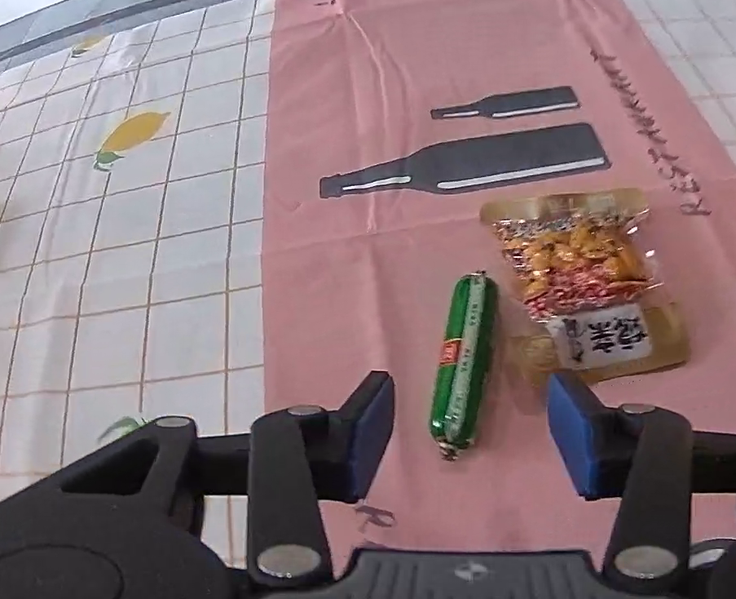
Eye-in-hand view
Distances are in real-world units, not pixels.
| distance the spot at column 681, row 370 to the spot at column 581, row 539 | 9.7 centimeters. |
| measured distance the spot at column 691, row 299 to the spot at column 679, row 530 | 25.4 centimeters. |
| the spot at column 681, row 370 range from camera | 26.2 centimeters. |
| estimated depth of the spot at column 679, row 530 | 6.3 centimeters. |
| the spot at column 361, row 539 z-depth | 24.5 centimeters. |
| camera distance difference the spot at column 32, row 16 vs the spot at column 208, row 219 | 113.0 centimeters. |
